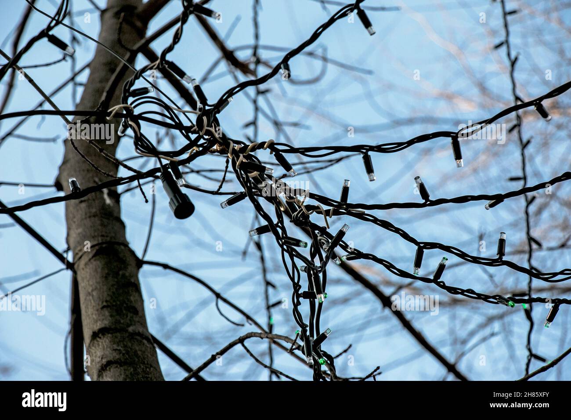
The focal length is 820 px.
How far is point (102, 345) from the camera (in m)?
1.298
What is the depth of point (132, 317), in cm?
134.2
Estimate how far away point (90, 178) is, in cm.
149.1
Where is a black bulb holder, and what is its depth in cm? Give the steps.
Pixel: (176, 197)
Edges: (163, 171), (187, 218)
Size in pixels = sqrt((187 - 163)^2 + (218 - 171)^2) = 53 px
Actual size: about 7.0 cm
Distance = focal length * actual size / size in pixels = 820 * 7.0 / 53 = 108.3 cm
